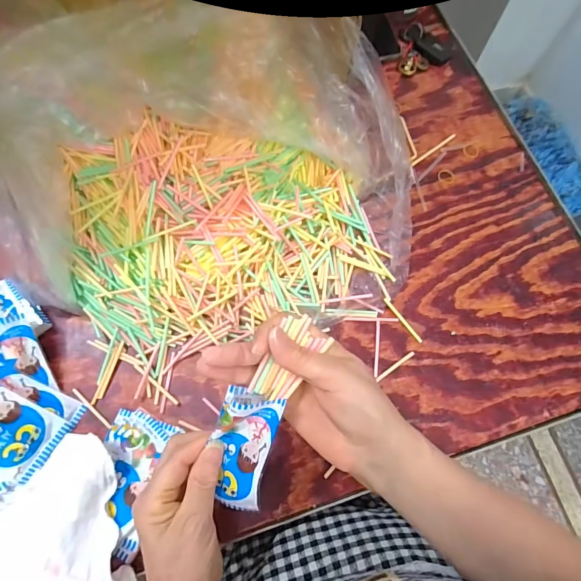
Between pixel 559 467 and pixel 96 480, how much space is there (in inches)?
43.20

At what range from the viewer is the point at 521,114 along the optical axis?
108.4 cm

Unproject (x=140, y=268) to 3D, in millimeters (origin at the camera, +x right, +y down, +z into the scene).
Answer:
(-161, -24, 410)

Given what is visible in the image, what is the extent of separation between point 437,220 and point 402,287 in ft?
0.34

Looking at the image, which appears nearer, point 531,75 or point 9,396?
point 9,396

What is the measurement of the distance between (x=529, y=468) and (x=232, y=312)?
3.123ft

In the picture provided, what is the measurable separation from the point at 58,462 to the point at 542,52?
4.893 feet

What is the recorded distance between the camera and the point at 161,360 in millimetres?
406

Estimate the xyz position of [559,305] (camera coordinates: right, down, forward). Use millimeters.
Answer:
(312, 17, 443)

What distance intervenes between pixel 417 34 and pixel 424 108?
12.9 centimetres

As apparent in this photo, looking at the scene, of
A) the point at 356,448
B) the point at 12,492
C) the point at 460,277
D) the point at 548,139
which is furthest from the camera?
the point at 548,139

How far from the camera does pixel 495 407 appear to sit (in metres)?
0.40

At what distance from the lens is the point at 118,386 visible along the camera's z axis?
1.313 feet

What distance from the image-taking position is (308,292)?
0.43 m

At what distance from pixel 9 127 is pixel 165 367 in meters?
0.27

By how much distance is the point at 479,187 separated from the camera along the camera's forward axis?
1.621 ft

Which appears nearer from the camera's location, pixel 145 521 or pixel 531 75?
pixel 145 521

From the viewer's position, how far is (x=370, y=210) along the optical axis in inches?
18.59

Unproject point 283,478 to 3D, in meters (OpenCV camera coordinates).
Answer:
(-0.007, 0.183, 0.372)

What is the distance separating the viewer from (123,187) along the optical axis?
41.2 cm

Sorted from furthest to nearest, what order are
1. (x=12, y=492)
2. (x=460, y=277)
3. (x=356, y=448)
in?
(x=460, y=277)
(x=12, y=492)
(x=356, y=448)

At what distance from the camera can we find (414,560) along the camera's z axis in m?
0.33
